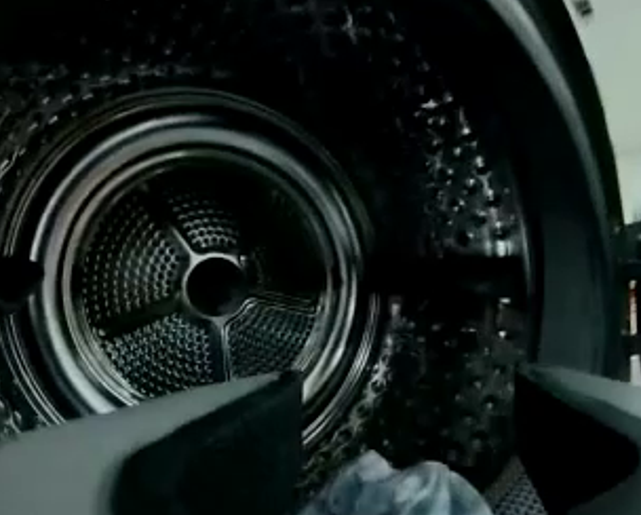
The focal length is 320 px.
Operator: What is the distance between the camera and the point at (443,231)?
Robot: 415mm
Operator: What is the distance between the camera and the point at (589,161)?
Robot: 180mm
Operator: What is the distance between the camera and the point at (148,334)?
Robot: 461mm
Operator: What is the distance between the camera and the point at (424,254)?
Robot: 468mm
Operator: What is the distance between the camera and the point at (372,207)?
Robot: 556mm
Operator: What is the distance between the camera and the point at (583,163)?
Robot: 180mm
